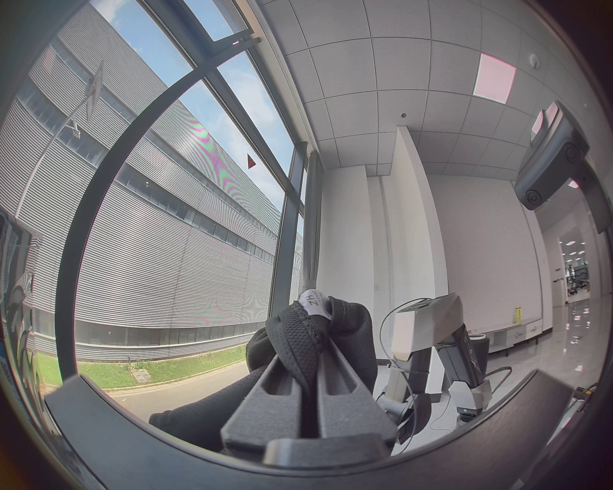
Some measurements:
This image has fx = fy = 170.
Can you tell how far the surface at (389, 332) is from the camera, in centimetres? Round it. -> About 166cm.
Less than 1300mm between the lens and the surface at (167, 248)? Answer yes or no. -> Yes
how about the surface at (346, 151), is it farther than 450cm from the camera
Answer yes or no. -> No
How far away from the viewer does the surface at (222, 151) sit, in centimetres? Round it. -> That's 88cm.
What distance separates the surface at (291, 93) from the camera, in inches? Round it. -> Roughly 59in from the viewpoint.
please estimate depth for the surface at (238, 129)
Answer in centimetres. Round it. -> 100cm or so.
